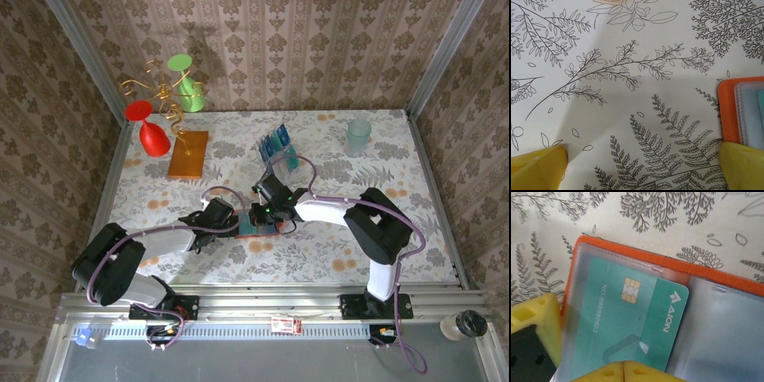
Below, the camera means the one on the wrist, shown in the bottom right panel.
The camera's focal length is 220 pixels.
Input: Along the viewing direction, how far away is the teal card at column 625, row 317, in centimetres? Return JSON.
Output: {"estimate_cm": 11.8}
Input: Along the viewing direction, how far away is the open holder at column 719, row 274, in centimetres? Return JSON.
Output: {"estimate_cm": 9.6}
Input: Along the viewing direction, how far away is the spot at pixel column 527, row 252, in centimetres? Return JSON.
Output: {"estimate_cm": 15.1}
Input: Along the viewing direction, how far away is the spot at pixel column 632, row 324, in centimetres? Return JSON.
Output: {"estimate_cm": 11.7}
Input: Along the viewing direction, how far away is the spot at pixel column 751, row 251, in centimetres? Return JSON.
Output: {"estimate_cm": 9.1}
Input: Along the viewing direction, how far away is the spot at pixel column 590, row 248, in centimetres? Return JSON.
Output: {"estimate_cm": 12.6}
